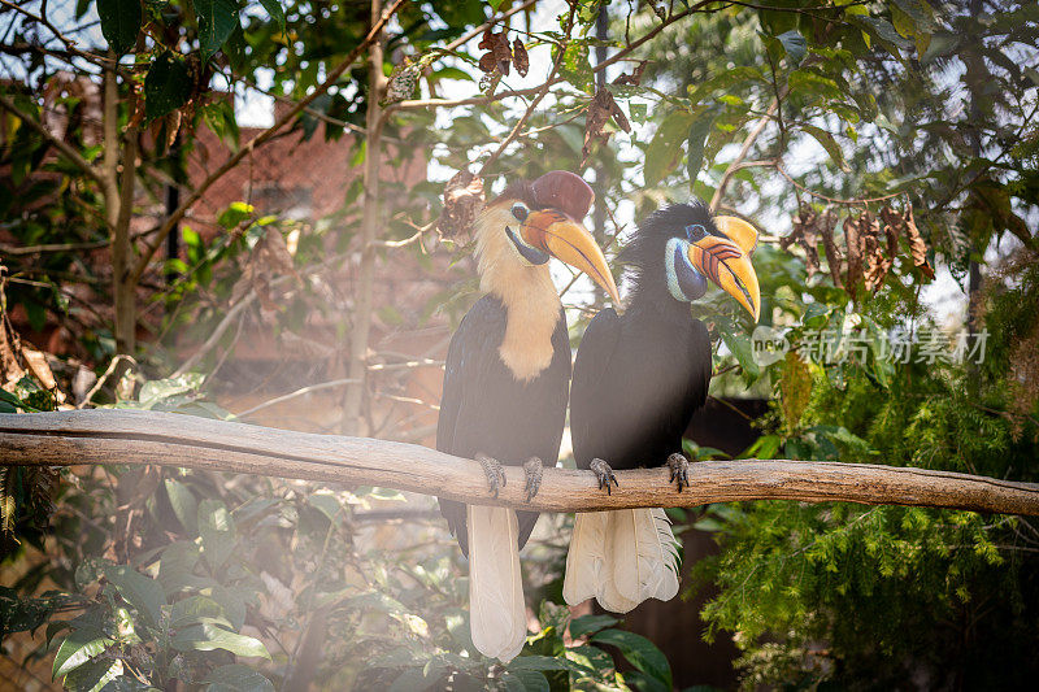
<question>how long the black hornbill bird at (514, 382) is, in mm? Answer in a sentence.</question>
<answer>Measured end to end, the black hornbill bird at (514, 382) is approximately 750 millimeters.</answer>
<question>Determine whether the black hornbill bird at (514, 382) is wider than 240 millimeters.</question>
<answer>No.</answer>
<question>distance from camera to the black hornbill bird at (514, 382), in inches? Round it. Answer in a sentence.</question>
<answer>The black hornbill bird at (514, 382) sits 55 inches from the camera.</answer>
